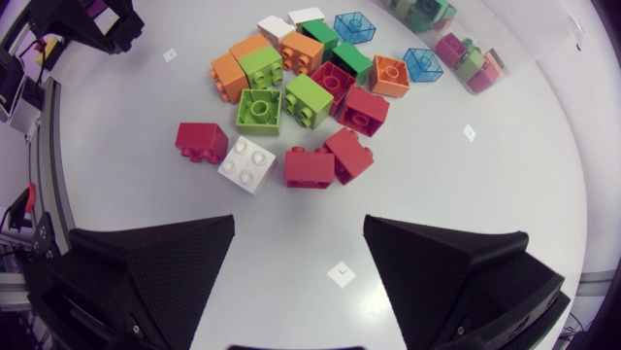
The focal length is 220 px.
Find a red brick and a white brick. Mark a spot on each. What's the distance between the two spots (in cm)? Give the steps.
Red brick: at (202, 141), depth ≈ 14.2 cm
White brick: at (246, 162), depth ≈ 15.3 cm
Difference across the image ≈ 3.4 cm
Depth difference = 15.3 − 14.2 = 1.1 cm
Distance = √(difference across the image² + depth difference²) = √(3.4² + 1.1²) = 3.6 cm
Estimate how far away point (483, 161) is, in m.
0.180
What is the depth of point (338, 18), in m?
0.188
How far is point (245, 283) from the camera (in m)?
0.148
